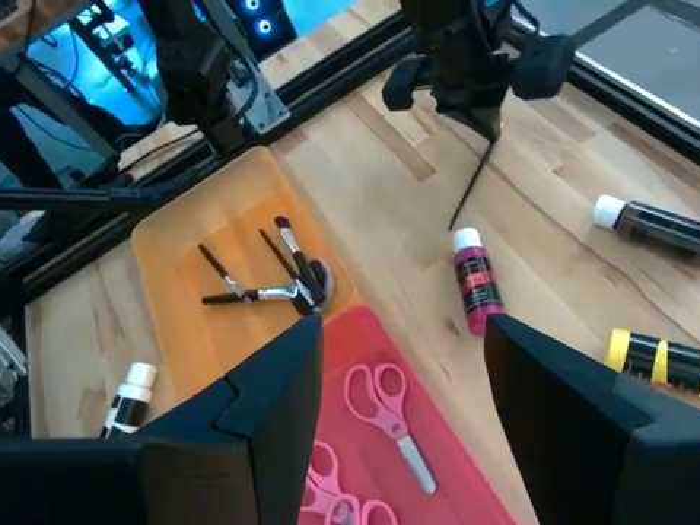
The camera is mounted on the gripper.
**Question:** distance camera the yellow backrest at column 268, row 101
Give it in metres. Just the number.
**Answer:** Not in this picture.

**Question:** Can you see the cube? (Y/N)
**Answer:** N.

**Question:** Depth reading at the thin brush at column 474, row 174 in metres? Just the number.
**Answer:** 0.510

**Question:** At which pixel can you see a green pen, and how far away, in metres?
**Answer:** Not in frame.

